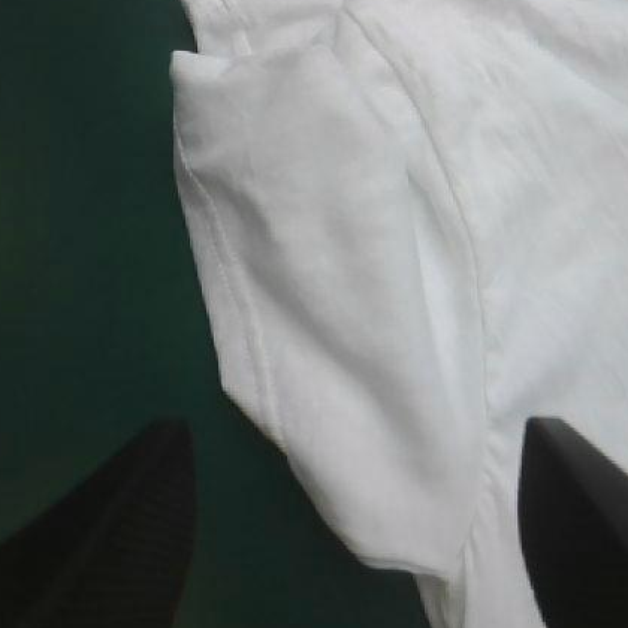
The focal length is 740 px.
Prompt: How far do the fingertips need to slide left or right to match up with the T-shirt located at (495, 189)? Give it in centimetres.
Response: Roughly 4.9 centimetres to the right.

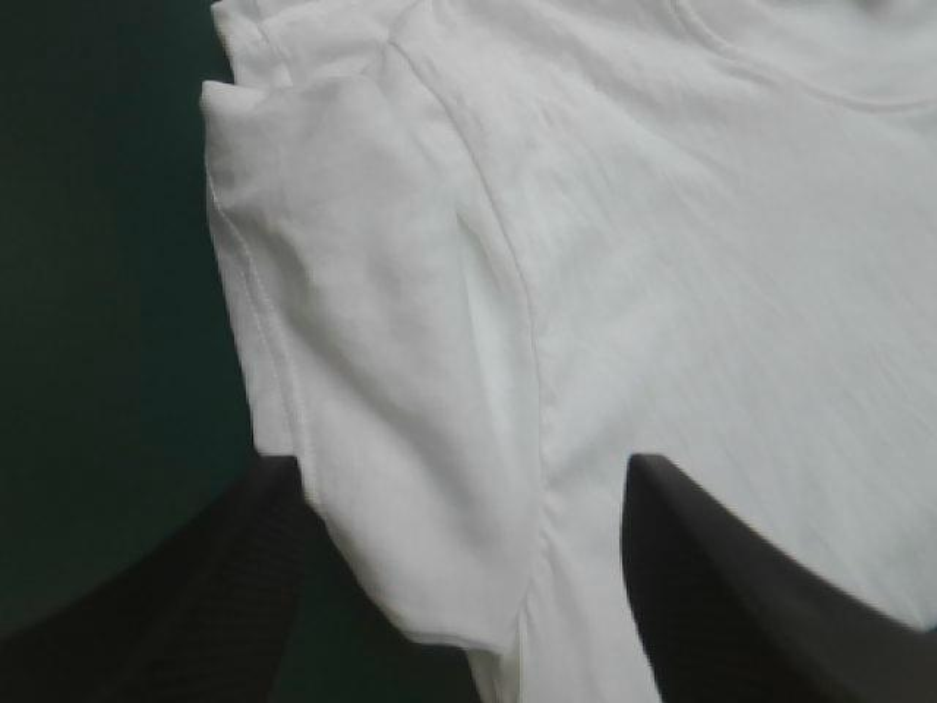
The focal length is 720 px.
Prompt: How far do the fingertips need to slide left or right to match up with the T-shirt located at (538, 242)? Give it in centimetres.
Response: Roughly 2.4 centimetres to the right.

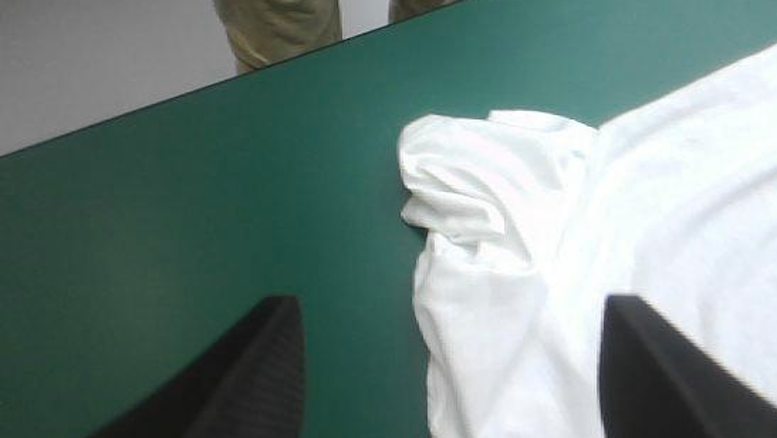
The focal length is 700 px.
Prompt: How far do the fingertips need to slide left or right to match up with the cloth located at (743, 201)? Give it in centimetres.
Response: Roughly 18.8 centimetres to the right.

